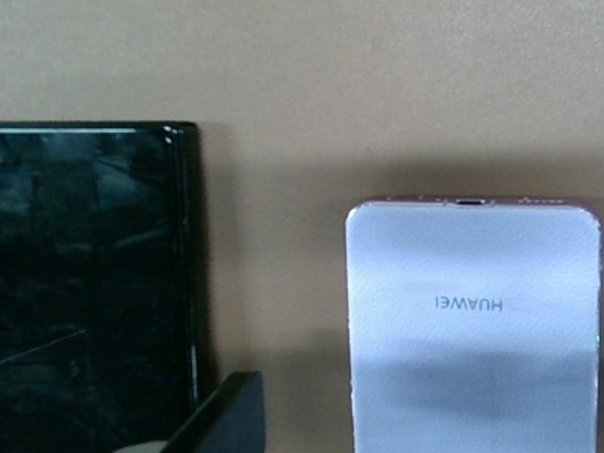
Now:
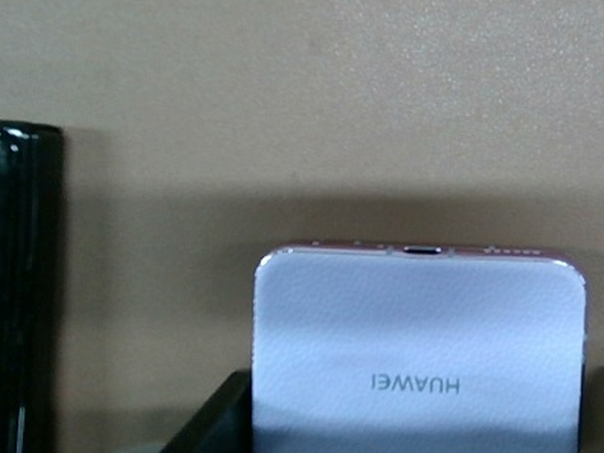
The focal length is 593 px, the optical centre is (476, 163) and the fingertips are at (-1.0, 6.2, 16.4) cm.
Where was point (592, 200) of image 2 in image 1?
out of view
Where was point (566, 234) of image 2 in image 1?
[587, 184]
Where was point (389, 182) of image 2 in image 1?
[441, 149]
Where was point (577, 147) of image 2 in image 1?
[592, 112]
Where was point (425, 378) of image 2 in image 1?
[475, 299]
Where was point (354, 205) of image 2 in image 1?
[416, 168]
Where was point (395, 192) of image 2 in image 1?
[447, 157]
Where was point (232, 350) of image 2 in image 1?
[333, 283]
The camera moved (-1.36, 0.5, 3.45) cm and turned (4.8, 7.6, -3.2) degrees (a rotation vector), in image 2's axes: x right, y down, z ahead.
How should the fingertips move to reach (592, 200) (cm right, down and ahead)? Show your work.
Match in image 1: out of view, so can't triangulate
Estimated depth: about 14.7 cm
Right of the camera = (x - centre x) * depth / focal length = (592 - 476) * 14.7 / 593 = 2.9 cm
Down from the camera = (y - centre y) * depth / focal length = (200 - 163) * 14.7 / 593 = 0.9 cm
Offset = (right, down, depth) - fingertips = (2.9, 0.9, 14.7) - (-1.0, 6.2, 16.4) = (3.9, -5.3, -1.7) cm
Between the fingers? no
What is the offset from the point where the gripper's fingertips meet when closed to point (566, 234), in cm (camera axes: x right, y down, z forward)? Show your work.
Match in image 1: (587, 184)
Lens distortion: small
Without the rotation = (587, 184) rotated by (-4.8, -7.6, 3.2) degrees = (505, 237)
Parallax in x = 505 - 566 = -61 px
Pixels from centre = 505 - 476 = 29 px
Depth = (focal length * move right - pixels from centre * move ahead) / parallax = (593 * (-1.36) - 29 * 3.45) / (-61) = (-806.48 - 100.05) / (-61) = -906.53 / (-61) = 14.9 cm
Right of the camera = (x - centre x) * depth / focal length = (566 - 476) * 14.9 / 593 = 2.3 cm
Down from the camera = (y - centre y) * depth / focal length = (234 - 163) * 14.9 / 593 = 1.8 cm
Offset = (right, down, depth) - fingertips = (2.3, 1.8, 14.9) - (-1.0, 6.2, 16.4) = (3.3, -4.4, -1.5) cm
Between the fingers? no
